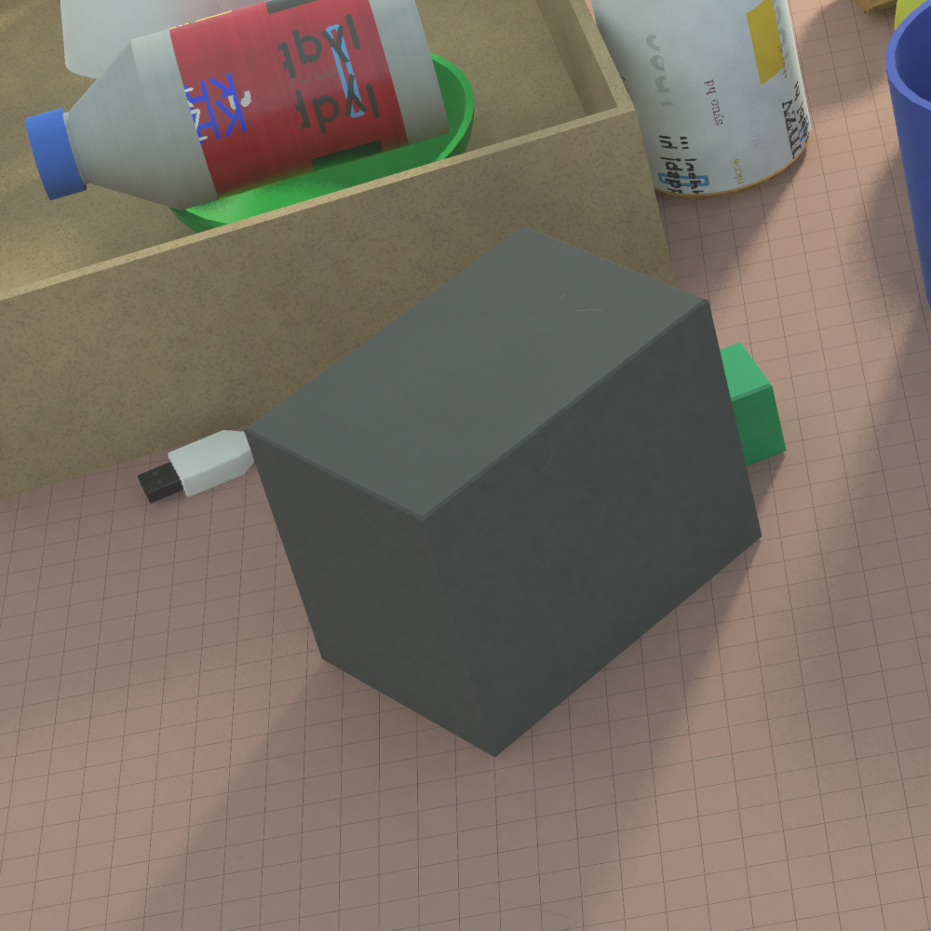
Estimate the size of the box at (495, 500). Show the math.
True size ≈ 15.2 cm
Endpoints: (314, 633), (717, 339)
Size in the image = sqrt((717 - 314)^2 + (633 - 339)^2) = 499 px
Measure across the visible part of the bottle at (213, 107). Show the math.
True size ≈ 14.2 cm
Endpoints: (34, 159), (427, 47)
Size in the image = sqrt((427 - 34)^2 + (159 - 47)^2) = 409 px
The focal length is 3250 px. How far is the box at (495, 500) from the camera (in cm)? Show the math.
Depth = focal length * true size / size in the image = 3250 * 15.2 / 499 = 99.0 cm
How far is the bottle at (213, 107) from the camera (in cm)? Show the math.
Depth = focal length * true size / size in the image = 3250 * 14.2 / 409 = 112.8 cm
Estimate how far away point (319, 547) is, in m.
0.948
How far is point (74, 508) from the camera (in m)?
1.086
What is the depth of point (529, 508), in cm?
91.5
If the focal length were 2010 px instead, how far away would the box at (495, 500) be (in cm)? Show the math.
Depth = focal length * true size / size in the image = 2010 * 15.2 / 499 = 61.2 cm
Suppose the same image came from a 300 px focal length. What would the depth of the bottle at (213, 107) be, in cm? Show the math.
Depth = focal length * true size / size in the image = 300 * 14.2 / 409 = 10.4 cm
